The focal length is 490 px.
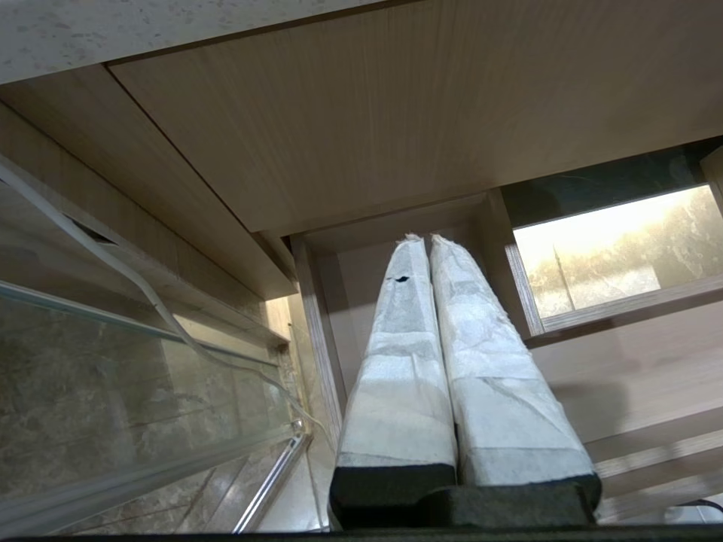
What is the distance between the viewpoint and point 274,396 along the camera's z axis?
811 millimetres

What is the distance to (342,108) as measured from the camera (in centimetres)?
32.3

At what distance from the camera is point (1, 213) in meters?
0.27

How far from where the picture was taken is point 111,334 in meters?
0.36

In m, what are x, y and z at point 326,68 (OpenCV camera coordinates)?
(-0.020, -0.116, 0.281)

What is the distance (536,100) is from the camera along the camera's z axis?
0.37 meters

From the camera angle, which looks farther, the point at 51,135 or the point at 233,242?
the point at 233,242

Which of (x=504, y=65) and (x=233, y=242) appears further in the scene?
(x=233, y=242)

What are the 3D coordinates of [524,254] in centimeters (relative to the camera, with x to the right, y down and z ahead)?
(25.5, -2.4, 74.7)

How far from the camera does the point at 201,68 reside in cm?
26.0

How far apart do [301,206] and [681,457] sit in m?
0.51

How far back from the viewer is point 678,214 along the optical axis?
751 mm

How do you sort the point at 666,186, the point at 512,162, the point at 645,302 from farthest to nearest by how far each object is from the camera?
1. the point at 666,186
2. the point at 645,302
3. the point at 512,162

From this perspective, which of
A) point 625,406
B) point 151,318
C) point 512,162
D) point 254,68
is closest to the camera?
point 254,68

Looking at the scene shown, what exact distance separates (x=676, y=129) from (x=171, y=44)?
20.11 inches

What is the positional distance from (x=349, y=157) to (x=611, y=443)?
0.51m

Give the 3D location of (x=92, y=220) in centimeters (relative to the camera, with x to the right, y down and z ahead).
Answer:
(-17.0, -3.1, 31.7)

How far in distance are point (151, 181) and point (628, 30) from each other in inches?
13.46

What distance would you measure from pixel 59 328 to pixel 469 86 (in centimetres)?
30.9

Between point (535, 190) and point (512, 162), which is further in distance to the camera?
point (535, 190)

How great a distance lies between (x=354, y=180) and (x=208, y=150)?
139 millimetres

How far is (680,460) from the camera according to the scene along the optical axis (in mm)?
524

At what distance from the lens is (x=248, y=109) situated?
30.4cm
